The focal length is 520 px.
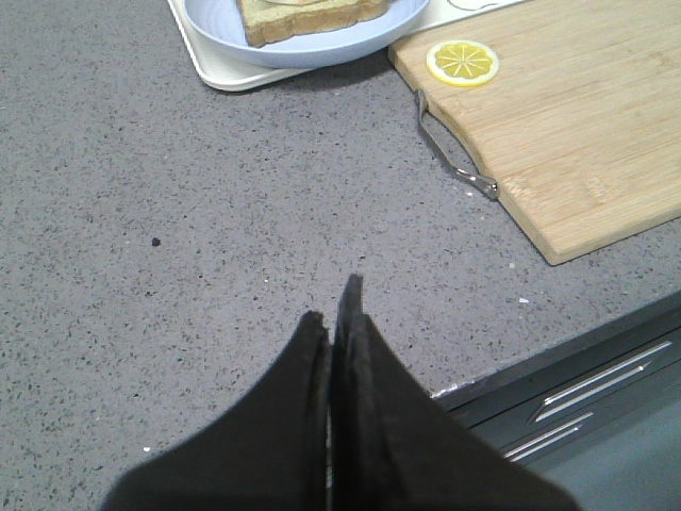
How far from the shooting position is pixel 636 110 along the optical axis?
38.6 cm

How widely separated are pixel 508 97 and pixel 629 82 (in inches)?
3.74

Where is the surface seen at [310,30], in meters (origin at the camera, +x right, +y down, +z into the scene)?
(-0.027, -0.175, 0.455)

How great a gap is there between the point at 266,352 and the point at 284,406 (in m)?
0.232

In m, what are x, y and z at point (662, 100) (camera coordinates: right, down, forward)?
(0.238, -0.097, 0.391)

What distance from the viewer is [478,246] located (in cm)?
34.0

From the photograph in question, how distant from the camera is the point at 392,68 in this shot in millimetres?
453

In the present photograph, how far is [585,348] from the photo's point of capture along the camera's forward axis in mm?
322

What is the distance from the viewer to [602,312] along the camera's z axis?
1.016 feet

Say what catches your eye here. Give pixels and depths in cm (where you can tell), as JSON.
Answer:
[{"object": "plate", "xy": [310, 48]}, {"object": "metal handle", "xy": [452, 149], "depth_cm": 38.4}]

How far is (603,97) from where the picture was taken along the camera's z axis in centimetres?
39.6

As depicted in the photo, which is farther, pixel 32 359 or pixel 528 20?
pixel 528 20

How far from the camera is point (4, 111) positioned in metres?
0.440

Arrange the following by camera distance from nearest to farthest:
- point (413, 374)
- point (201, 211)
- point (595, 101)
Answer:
point (413, 374) → point (201, 211) → point (595, 101)

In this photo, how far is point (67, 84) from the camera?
457mm

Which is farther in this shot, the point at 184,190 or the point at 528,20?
the point at 528,20

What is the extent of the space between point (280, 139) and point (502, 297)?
20.4 centimetres

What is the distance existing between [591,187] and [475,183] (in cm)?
7.4
